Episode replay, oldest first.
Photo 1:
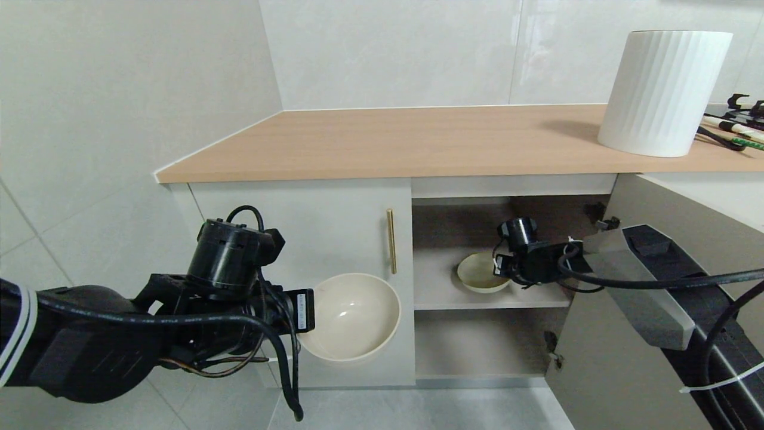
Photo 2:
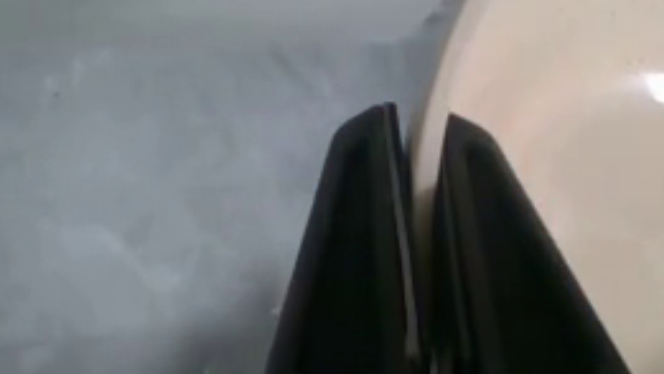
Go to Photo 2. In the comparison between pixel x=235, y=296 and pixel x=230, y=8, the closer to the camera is pixel x=230, y=8.
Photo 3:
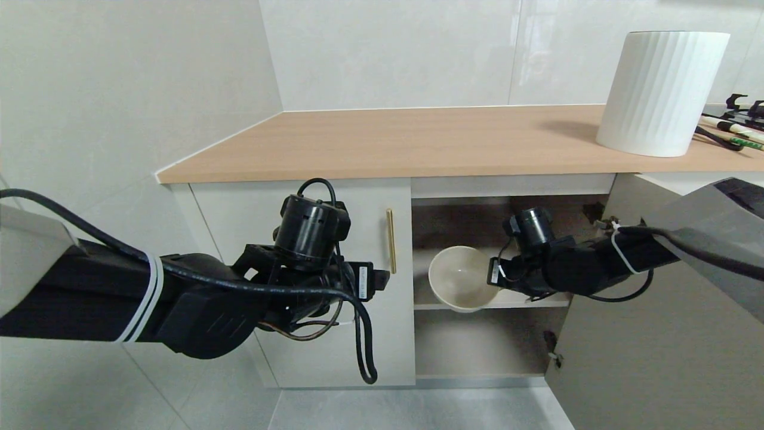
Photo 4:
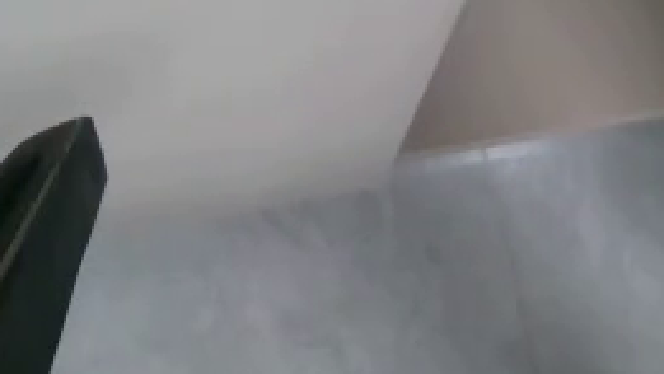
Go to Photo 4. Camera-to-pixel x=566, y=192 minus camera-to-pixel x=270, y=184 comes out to one hundred ninety-two millimetres.
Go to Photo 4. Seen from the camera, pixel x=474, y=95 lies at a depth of seven hundred five millimetres.
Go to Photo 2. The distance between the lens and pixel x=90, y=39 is six hundred twenty-two millimetres.
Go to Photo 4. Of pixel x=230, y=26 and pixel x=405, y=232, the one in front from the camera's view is pixel x=230, y=26.
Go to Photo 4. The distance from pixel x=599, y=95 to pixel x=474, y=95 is one hundred eleven millimetres.
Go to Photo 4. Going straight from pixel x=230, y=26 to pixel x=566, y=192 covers five hundred fifty millimetres.
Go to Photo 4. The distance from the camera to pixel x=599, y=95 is seven hundred fifteen millimetres.
